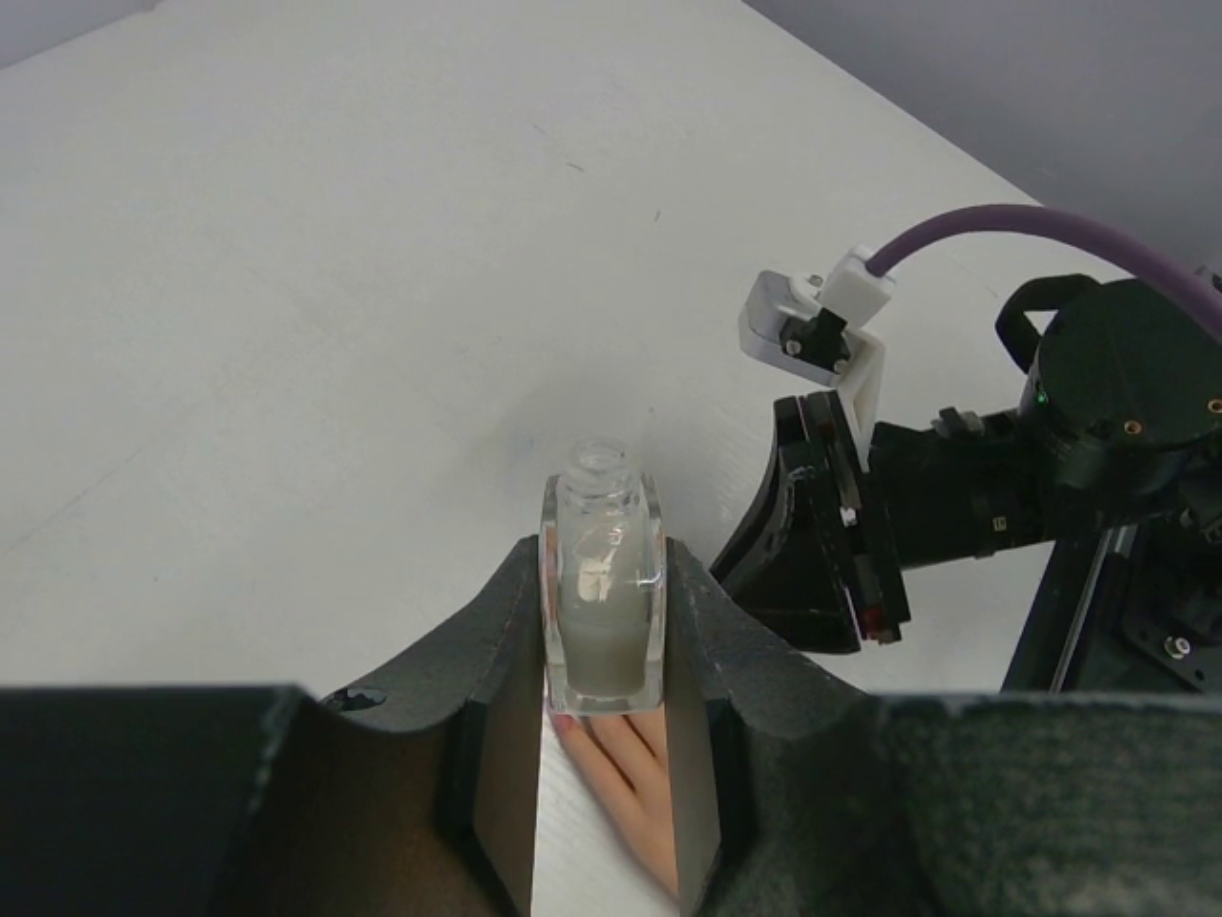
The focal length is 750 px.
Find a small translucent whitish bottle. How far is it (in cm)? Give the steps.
Position in the image: (600, 539)
Endpoints: (541, 576), (663, 576)
Size in pixels = 663 − 541 = 122 px
Physical size ≈ 2.0 cm
Depth = focal length × physical size / size in pixels = 750 × 2.0 / 122 = 12.3 cm
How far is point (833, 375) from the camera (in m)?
0.28
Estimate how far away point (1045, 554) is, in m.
0.48
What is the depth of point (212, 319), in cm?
41.3
